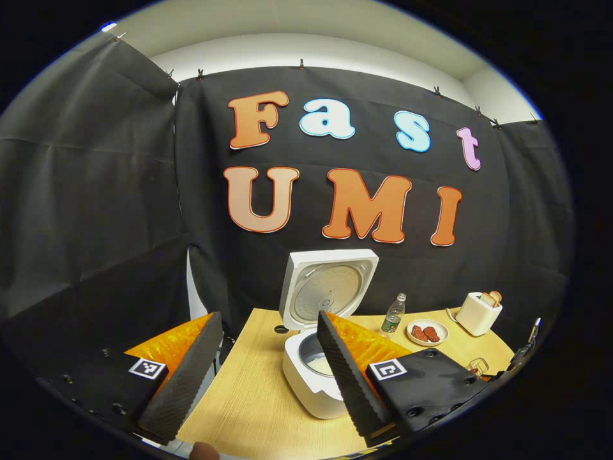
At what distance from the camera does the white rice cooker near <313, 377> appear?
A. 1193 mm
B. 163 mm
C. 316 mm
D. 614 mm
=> C.
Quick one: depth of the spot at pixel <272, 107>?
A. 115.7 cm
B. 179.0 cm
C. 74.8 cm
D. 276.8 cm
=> C.
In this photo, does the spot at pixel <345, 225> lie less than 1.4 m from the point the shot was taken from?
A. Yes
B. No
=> A.
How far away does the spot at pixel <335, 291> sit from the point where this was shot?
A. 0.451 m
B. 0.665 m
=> A.
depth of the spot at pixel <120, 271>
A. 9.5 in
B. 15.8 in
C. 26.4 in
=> B.
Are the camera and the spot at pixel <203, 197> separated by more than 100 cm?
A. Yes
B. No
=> B.
